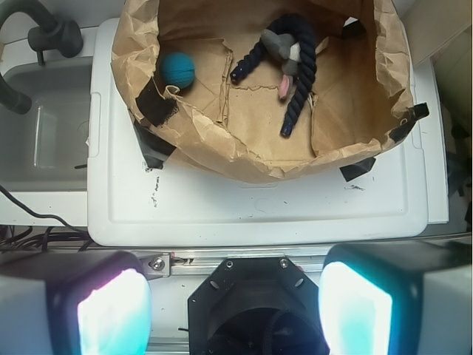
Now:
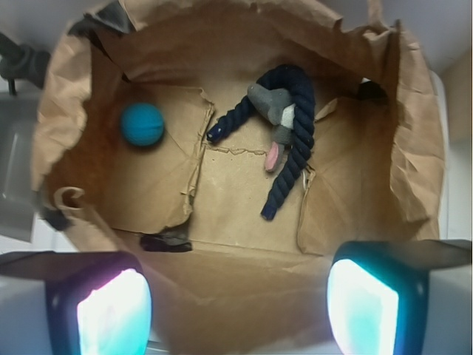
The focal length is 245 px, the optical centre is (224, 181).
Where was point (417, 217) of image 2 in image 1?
[397, 91]
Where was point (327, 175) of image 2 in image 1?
[326, 99]
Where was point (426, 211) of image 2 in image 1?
[402, 86]
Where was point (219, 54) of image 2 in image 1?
[232, 11]
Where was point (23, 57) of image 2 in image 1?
[57, 25]
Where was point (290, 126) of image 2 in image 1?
[297, 59]
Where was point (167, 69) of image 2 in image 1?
[190, 27]
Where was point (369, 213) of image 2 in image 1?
[361, 122]
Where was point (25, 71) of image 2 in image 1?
[58, 38]
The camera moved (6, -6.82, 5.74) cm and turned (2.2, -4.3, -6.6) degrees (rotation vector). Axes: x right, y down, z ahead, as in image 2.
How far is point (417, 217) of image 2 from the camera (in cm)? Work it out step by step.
Same point in image 1: (397, 91)
Lens distortion: too large to triangulate
Depth by eye ~ 12.3 cm
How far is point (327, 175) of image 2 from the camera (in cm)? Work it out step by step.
Same point in image 1: (326, 99)
Lens distortion: small
Without the rotation = (326, 99) rotated by (-2.2, 4.3, 6.6) degrees = (356, 120)
Disparity in y = 120 - 175 = -55 px
Pixels from centre = 120 - 181 = -61 px
Depth = (focal length * move down - pixels from centre * move ahead) / disparity = (245 * (-6.82) - (-61) * 5.74) / (-55) = (-1670.9 - (-350.14)) / (-55) = -1320.76 / (-55) = 24.0 cm
